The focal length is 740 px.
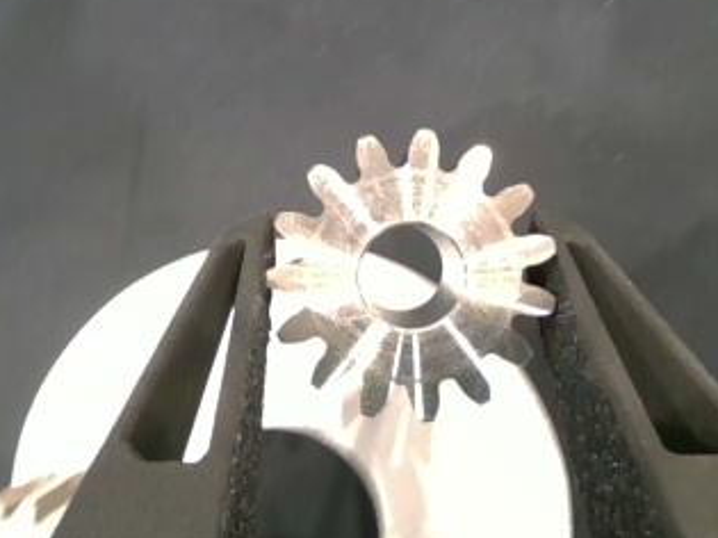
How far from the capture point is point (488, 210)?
107 mm

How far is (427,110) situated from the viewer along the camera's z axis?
0.182 m

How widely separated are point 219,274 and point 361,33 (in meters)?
0.102

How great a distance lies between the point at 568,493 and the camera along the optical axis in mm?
174

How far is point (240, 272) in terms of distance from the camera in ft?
0.343

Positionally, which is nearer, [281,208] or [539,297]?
[539,297]

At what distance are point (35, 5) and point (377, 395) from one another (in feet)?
0.487

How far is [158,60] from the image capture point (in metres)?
0.187

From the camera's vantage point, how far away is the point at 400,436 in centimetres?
17.4

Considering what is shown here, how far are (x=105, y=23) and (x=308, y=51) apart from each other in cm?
5.4

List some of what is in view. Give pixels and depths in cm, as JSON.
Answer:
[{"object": "plate", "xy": [507, 495], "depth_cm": 17.3}]

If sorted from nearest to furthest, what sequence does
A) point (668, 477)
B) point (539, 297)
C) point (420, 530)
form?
point (668, 477) < point (539, 297) < point (420, 530)

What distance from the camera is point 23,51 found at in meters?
0.190

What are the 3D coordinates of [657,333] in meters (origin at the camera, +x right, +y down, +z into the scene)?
(0.037, 0.008, 0.093)

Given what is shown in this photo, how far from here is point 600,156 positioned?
178 millimetres

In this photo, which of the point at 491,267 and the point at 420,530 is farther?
the point at 420,530

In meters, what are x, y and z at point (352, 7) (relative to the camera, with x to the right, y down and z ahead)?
(-0.002, -0.065, 0.183)

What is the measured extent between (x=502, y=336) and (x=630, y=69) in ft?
0.330
